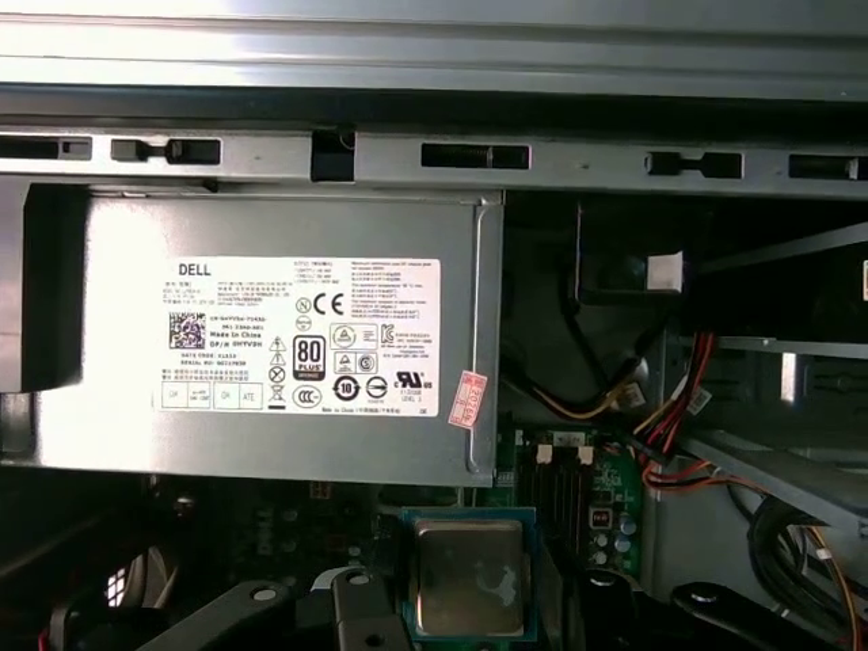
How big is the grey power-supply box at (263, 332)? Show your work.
Real span ≈ 11.4 cm
Opposite edges: (83, 326), (497, 340)
Span in the image = √((497 − 83)² + (340 − 326)²) = 414 px
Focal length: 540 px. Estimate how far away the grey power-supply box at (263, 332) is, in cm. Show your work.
Depth = focal length × real span ÷ span in the image = 540 × 11.4 ÷ 414 = 14.9 cm
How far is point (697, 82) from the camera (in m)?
0.298
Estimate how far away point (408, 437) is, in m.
0.145
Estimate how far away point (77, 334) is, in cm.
14.7
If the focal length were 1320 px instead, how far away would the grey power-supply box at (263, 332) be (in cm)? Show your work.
Depth = focal length × real span ÷ span in the image = 1320 × 11.4 ÷ 414 = 36.3 cm
